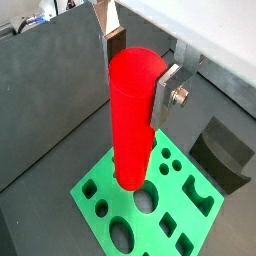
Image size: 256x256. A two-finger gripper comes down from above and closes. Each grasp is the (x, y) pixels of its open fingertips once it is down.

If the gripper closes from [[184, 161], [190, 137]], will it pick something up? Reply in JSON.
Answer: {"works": false, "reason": "slips"}

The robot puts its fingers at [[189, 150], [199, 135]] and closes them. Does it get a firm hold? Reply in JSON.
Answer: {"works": false, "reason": "off_balance"}

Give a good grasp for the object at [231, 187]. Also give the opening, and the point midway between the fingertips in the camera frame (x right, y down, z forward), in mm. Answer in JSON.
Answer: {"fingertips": [[221, 188], [225, 161]], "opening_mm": 58, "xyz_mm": [232, 79, 364]}

